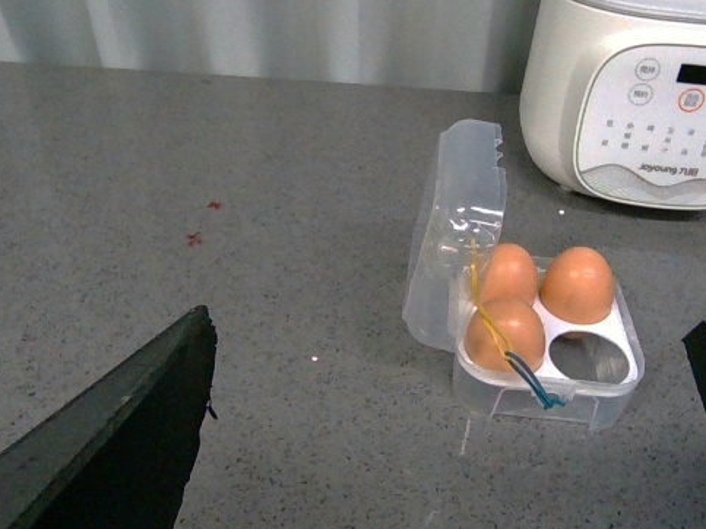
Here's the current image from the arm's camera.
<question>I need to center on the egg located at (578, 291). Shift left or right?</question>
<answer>right</answer>
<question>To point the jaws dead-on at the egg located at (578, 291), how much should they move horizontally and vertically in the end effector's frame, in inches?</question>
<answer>3.5 in to the right / 5.2 in down</answer>
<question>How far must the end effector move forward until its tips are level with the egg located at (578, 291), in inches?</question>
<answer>7.0 in</answer>
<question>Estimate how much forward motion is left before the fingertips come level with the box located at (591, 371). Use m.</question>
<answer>0.150 m</answer>
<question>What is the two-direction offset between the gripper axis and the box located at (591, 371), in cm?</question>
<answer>9.5 cm to the right / 16.6 cm down</answer>
